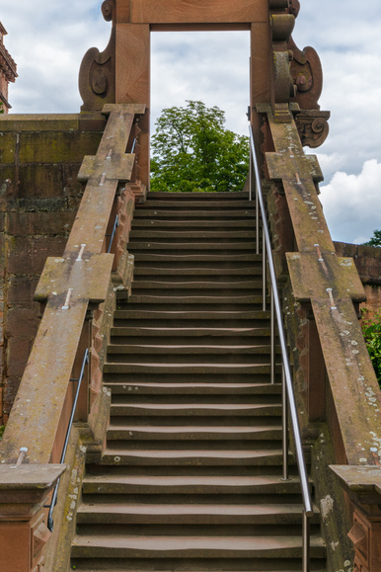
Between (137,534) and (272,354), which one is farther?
(272,354)

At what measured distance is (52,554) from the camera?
14.8ft

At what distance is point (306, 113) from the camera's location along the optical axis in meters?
9.43

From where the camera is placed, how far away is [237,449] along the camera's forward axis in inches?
237

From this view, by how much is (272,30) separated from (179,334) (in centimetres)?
432

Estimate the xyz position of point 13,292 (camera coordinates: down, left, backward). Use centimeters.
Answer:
(7, 191, -906)

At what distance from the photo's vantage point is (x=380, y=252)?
16258 millimetres

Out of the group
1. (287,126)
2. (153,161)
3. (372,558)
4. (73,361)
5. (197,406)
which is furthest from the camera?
(153,161)

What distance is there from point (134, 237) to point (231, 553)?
442 cm

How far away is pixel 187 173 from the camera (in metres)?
27.9

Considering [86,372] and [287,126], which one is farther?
[287,126]

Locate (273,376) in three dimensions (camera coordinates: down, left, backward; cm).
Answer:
(69, -64, -656)

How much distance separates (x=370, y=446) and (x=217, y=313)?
3105 mm

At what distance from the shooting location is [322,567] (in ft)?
16.6

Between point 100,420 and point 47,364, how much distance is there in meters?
1.07

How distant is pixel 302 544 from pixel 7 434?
1.68m

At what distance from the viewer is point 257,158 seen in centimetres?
969

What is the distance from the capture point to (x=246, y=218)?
31.5ft

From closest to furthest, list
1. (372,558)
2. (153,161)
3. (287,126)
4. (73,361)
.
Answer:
(372,558) < (73,361) < (287,126) < (153,161)

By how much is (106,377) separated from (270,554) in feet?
6.91

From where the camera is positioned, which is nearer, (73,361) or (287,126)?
(73,361)

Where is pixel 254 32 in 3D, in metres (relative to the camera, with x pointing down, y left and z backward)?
(-3.09, -0.78, -10.10)

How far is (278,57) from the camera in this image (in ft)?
30.9
